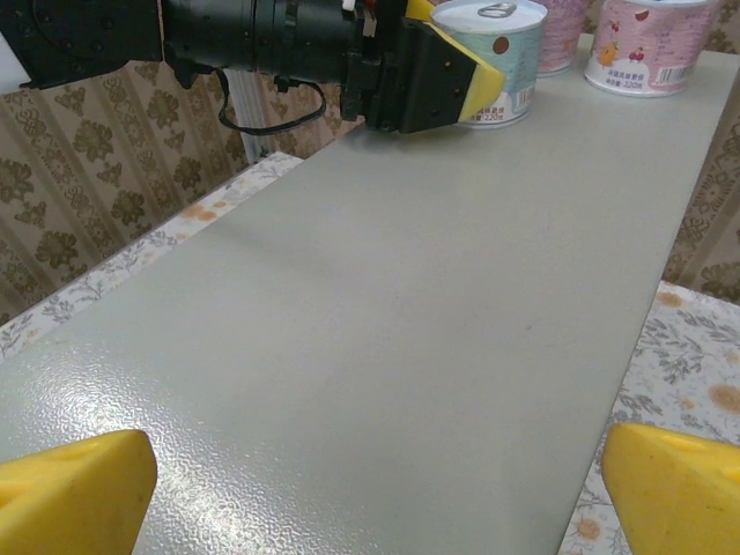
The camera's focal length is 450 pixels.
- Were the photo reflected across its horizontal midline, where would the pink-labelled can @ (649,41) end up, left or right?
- Right.
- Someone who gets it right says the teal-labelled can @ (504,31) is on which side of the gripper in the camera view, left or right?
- Right.
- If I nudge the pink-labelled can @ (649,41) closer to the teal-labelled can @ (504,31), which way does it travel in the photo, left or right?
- Left.
